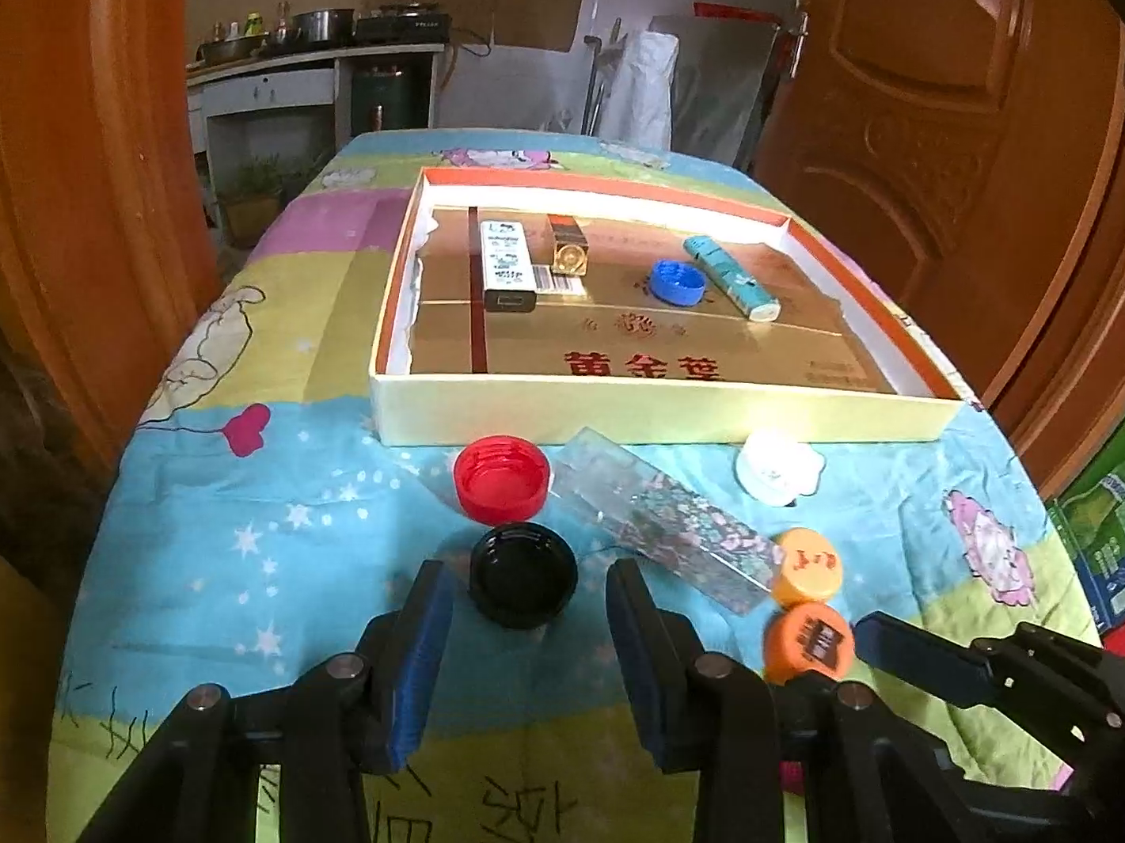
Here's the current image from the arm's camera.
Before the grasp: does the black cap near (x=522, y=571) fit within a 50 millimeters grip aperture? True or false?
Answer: True
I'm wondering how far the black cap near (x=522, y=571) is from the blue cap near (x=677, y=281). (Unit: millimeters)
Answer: 188 millimeters
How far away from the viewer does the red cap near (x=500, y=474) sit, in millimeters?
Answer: 157 millimeters
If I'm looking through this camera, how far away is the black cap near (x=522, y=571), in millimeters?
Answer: 134 millimeters
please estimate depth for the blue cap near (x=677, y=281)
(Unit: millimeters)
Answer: 247 millimeters
